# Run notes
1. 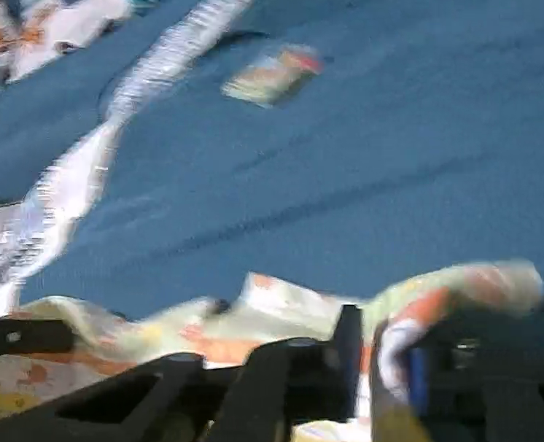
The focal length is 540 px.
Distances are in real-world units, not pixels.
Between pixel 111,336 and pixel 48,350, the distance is 0.038 m.
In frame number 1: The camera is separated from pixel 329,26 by 0.455 m.
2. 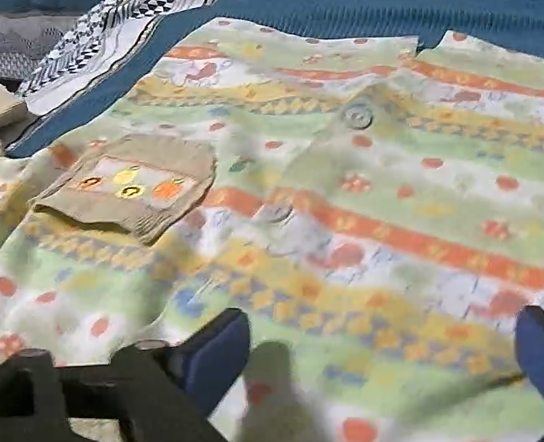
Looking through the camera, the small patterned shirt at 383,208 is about 0.211 m away.
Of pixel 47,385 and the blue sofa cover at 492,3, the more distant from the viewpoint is the blue sofa cover at 492,3.
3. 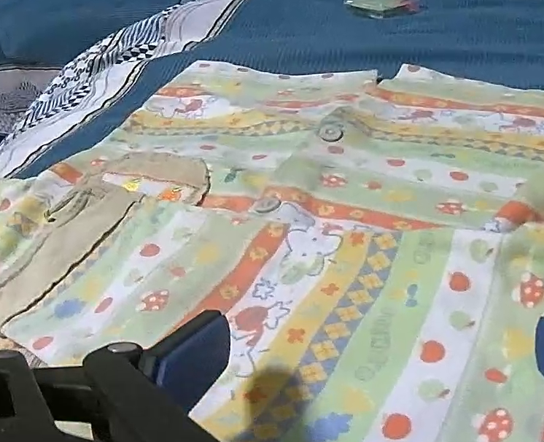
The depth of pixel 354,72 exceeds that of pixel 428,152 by 0.107 m.
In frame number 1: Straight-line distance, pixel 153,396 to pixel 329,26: 0.428 m.
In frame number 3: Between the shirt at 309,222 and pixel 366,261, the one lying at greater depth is the shirt at 309,222.
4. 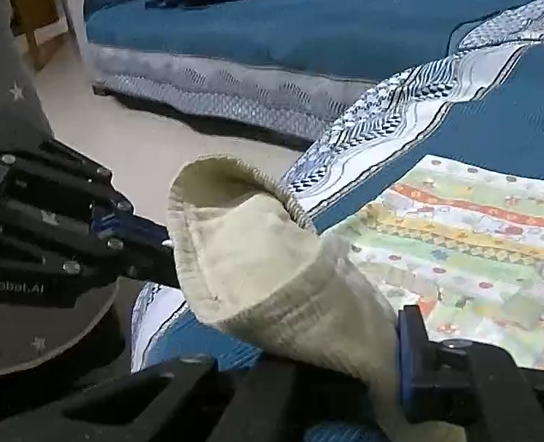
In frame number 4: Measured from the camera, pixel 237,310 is 0.093 m away.
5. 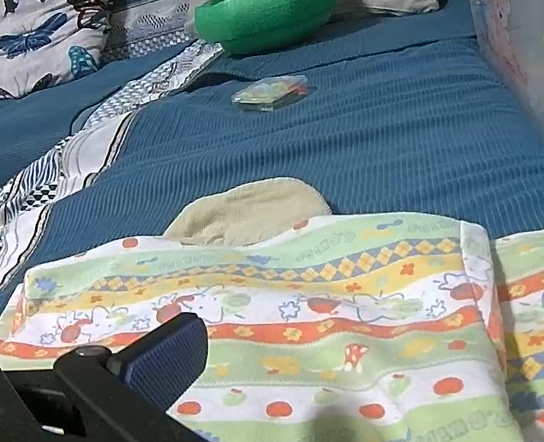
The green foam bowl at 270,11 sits 0.822 m from the camera.
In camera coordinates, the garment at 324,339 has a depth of 0.217 m.
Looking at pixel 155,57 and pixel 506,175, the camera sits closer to pixel 506,175.
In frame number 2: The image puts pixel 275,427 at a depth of 0.145 m.
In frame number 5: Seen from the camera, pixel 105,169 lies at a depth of 0.525 m.
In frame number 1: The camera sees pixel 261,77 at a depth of 0.420 m.
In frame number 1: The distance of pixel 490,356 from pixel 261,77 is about 0.360 m.
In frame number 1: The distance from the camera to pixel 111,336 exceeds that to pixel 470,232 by 0.062 m.
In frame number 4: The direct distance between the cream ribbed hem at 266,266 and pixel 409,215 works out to 0.333 m.
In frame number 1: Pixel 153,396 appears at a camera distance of 0.081 m.
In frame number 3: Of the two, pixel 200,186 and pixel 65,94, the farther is pixel 65,94.
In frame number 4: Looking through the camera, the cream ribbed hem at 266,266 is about 0.095 m away.
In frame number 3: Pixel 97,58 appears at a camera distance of 0.538 m.
